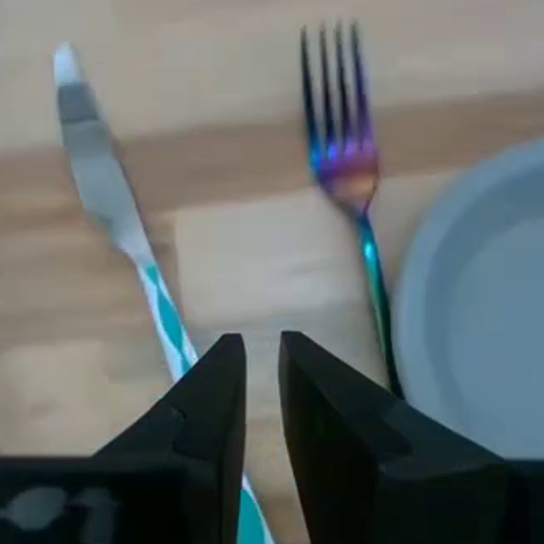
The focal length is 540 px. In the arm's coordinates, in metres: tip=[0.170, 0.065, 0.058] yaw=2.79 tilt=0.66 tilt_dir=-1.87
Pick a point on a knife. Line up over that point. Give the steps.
Knife: at (103, 185)
Where the gripper would land: (256, 388)
Offset right in the image: about -0.060 m
Offset up in the image: about 0.079 m
Image right, in the arm's axes = (cos(yaw), sin(yaw)) = (cos(2.79), sin(2.79)) = (-0.939, 0.344)
Image up, in the arm's axes = (-sin(yaw), cos(yaw)) = (-0.344, -0.939)
Move = offset right * image right + offset up * image up = -0.060 * (-0.939, 0.344) + 0.079 * (-0.344, -0.939) = (0.029, -0.095) m
New position = tip + move = (0.170, 0.065) + (0.029, -0.095) = (0.199, -0.030) m
Distance to move = sqrt(0.029^2 + (-0.095)^2) = 0.099 m
Lined up to begin with (within 0.02 m)? 0.099 >= 0.02, so no
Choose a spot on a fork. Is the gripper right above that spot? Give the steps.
Fork: at (343, 154)
Where the gripper would land: (256, 388)
Offset right in the image: about 0.035 m
Offset up in the image: about 0.087 m
Image right, in the arm's axes = (cos(yaw), sin(yaw)) = (cos(2.79), sin(2.79)) = (-0.939, 0.344)
Image up, in the arm's axes = (-sin(yaw), cos(yaw)) = (-0.344, -0.939)
Move = offset right * image right + offset up * image up = 0.035 * (-0.939, 0.344) + 0.087 * (-0.344, -0.939) = (-0.063, -0.070) m
New position = tip + move = (0.170, 0.065) + (-0.063, -0.070) = (0.107, -0.005) m
Distance to move = sqrt((-0.063)^2 + (-0.070)^2) = 0.094 m
Lined up (within 0.02 m)? 0.094 >= 0.02, so no
